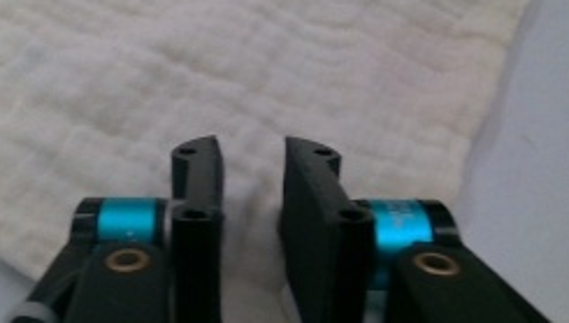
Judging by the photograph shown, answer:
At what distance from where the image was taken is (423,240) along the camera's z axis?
7.9 centimetres

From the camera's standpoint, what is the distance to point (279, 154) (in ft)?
0.341

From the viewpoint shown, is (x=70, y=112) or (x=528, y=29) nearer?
(x=70, y=112)

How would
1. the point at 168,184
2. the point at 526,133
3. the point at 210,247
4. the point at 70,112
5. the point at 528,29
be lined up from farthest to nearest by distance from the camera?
1. the point at 528,29
2. the point at 526,133
3. the point at 70,112
4. the point at 168,184
5. the point at 210,247

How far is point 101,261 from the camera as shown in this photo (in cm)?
6.7

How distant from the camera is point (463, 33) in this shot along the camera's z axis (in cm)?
15.6

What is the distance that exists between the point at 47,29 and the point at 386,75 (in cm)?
9.3

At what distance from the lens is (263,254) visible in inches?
3.74

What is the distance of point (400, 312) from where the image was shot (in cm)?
7.1

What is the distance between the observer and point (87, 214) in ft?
0.251

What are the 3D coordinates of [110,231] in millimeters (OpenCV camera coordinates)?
(-27, 11, 76)

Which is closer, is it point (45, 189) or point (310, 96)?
point (45, 189)

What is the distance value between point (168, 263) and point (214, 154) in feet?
0.080

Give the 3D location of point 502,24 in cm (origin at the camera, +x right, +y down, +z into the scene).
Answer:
(6.4, -4.1, 16.2)

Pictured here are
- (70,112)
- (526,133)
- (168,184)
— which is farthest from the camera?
(526,133)

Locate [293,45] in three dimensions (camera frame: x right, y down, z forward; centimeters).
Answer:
(0.2, -3.2, 14.1)

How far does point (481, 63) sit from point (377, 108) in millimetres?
37

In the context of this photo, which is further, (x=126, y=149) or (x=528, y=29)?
(x=528, y=29)

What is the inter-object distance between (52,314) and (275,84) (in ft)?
0.282

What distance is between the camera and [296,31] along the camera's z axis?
145 mm

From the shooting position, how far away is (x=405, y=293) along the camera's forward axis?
6.9cm

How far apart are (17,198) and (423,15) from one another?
0.409 ft
